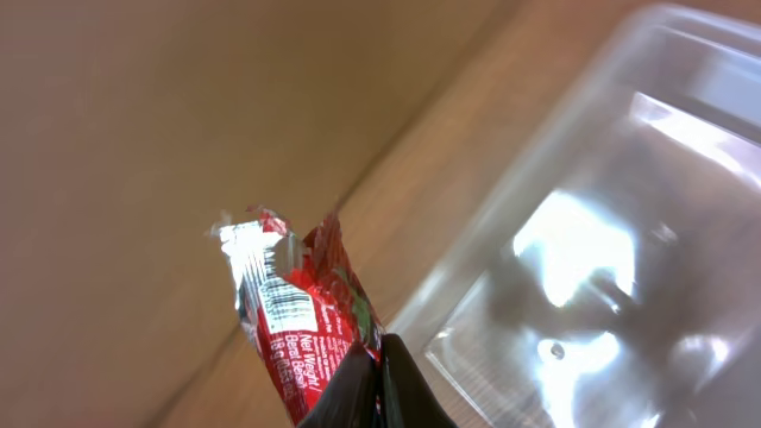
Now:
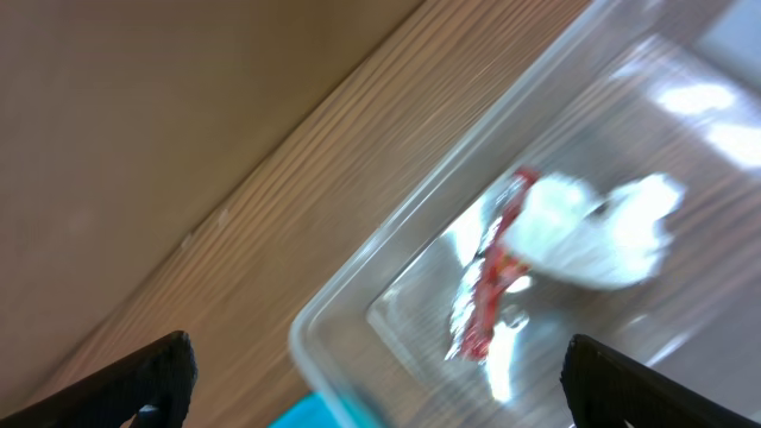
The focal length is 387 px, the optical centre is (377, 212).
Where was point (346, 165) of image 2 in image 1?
[395, 223]
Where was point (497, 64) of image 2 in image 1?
[517, 125]
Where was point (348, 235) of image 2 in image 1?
[402, 284]
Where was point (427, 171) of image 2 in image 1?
[465, 223]
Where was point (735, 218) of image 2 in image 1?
[758, 244]
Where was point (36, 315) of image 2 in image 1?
[154, 367]
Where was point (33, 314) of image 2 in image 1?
[153, 366]
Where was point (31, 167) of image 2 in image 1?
[160, 253]
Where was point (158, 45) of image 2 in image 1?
[245, 154]
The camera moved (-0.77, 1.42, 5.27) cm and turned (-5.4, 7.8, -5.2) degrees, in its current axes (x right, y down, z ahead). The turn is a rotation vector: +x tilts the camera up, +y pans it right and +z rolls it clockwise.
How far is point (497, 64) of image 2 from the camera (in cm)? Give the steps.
Same point in image 1: (517, 125)
Lens distortion: small
Without the rotation = (517, 125) rotated by (5.4, -7.8, 5.2) degrees = (471, 101)
Disparity in y = 101 - 64 = 37 px
Pixels from centre = 101 - 212 = -111 px
Depth = (focal length · move down - pixels from centre · move ahead) / disparity = (387 · 1.42 - (-111) · 5.27) / 37 = (549.54 - (-584.97)) / 37 = 1134.51 / 37 = 30.7 cm
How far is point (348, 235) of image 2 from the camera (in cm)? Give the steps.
Same point in image 1: (402, 284)
Lens distortion: small
Without the rotation = (402, 284) rotated by (5.4, -7.8, 5.2) degrees = (344, 246)
Disparity in y = 246 - 235 = 11 px
Pixels from centre = 246 - 212 = 34 px
Depth = (focal length · move down - pixels from centre · move ahead) / disparity = (387 · 1.42 - 34 · 5.27) / 11 = (549.54 - 179.18) / 11 = 370.36 / 11 = 33.7 cm
